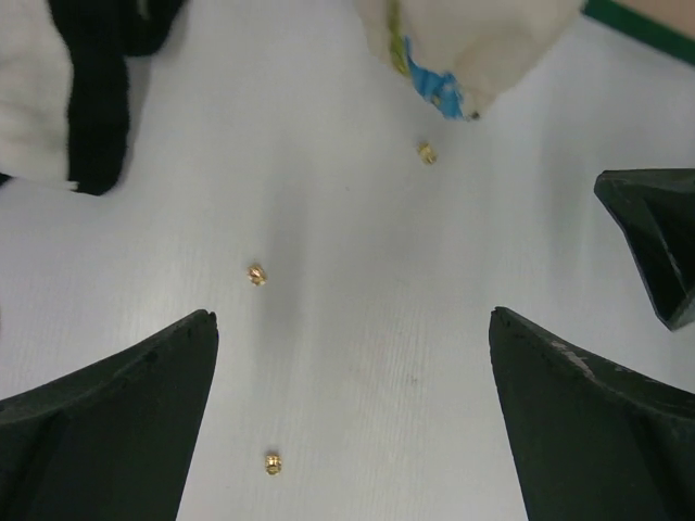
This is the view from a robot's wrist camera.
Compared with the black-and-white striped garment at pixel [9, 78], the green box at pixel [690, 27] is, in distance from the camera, farther.
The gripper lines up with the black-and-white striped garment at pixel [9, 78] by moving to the left.
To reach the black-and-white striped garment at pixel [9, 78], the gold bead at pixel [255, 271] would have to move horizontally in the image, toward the left.
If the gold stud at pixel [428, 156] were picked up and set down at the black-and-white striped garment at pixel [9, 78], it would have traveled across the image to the left.
